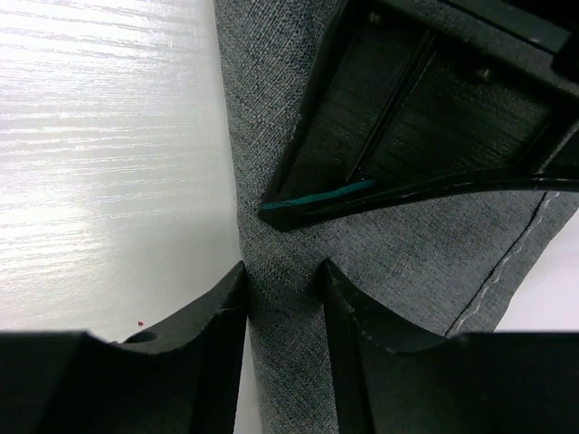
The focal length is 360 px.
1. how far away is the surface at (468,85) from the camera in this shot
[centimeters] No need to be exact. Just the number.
8
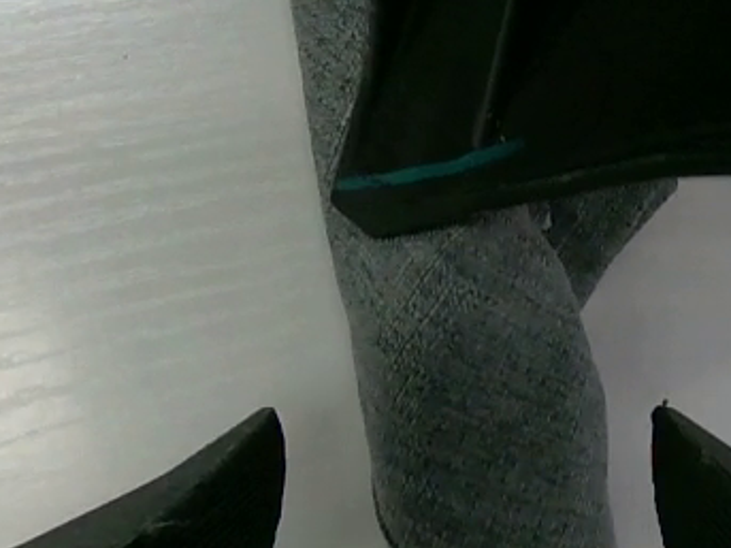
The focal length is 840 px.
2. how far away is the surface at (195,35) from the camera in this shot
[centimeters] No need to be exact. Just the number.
17
